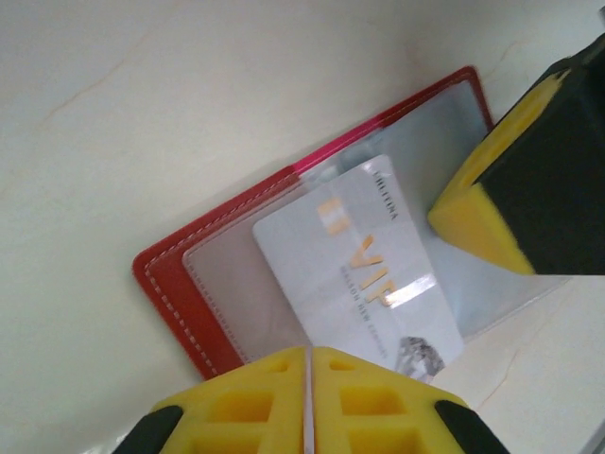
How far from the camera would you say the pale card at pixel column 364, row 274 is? 13.5 centimetres.
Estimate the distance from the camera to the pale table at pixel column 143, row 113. 10.7 centimetres.
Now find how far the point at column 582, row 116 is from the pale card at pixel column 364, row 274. 7.9 centimetres.
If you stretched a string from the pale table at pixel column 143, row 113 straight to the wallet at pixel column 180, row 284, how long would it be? 5.1 centimetres.
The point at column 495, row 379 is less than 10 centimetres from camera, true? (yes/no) No.
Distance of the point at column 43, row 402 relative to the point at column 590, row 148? 15.6 centimetres.
